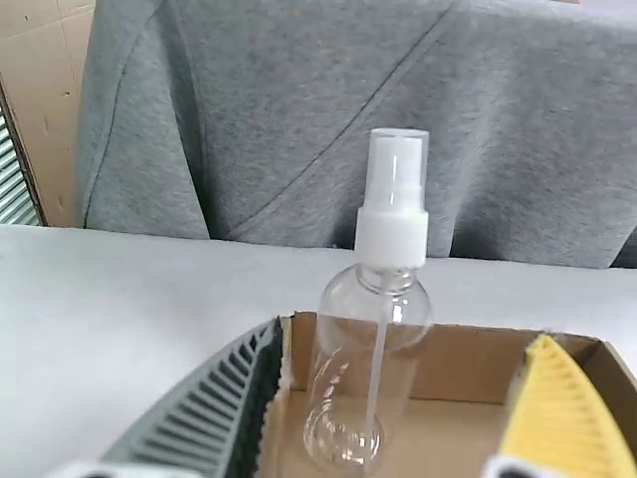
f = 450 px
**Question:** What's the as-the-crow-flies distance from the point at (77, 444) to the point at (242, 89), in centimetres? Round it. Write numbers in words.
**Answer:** twenty-three centimetres

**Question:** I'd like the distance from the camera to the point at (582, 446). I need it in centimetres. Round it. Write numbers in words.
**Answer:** eight centimetres

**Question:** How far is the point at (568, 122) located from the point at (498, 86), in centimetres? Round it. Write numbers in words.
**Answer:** six centimetres

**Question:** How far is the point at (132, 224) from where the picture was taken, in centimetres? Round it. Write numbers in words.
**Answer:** thirty-five centimetres

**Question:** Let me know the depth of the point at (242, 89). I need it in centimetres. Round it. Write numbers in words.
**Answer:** thirty-one centimetres

